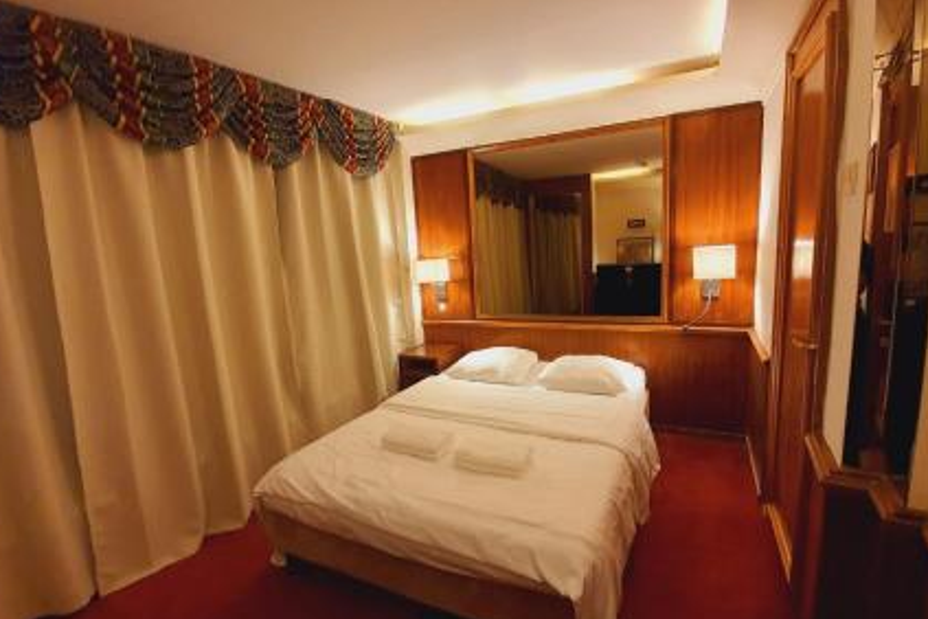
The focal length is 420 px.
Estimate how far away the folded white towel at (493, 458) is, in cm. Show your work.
Edges: (456, 453), (531, 461)
Actual size ~ 29.8 cm
Size in the image = sqrt((531 - 456)**2 + (461 - 453)**2) = 75 px
Depth = focal length * actual size / size in the image = 420 * 29.8 / 75 = 166.9 cm
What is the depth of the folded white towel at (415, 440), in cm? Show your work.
Edges: (384, 434), (445, 449)
Actual size ~ 27.7 cm
Size in the image = sqrt((445 - 384)**2 + (449 - 434)**2) = 63 px
Depth = focal length * actual size / size in the image = 420 * 27.7 / 63 = 184.7 cm
